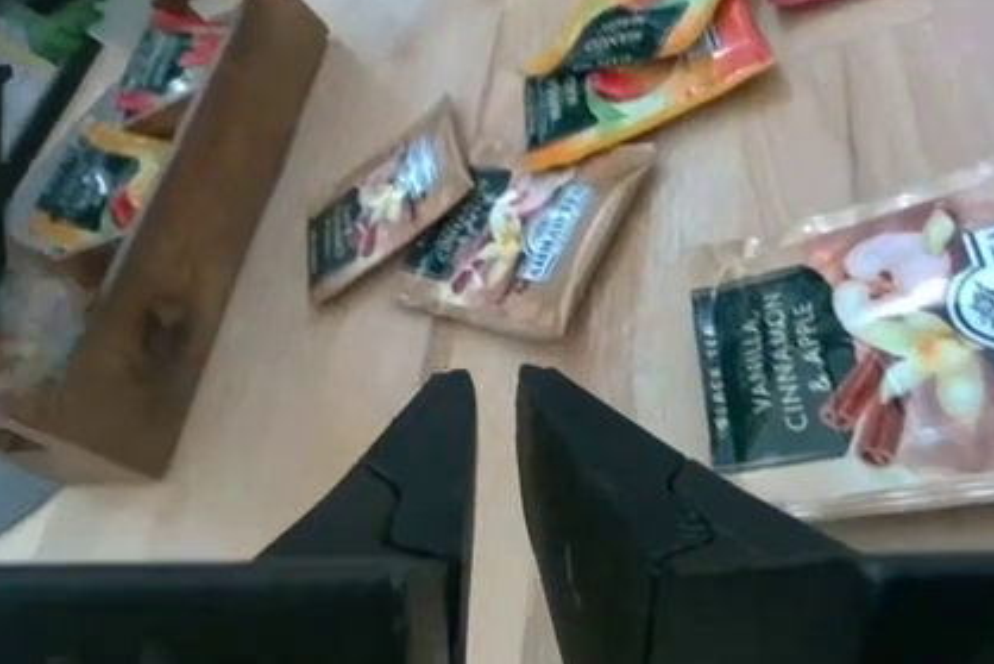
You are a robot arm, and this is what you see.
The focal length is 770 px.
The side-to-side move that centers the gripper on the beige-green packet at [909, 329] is 0.079m right.
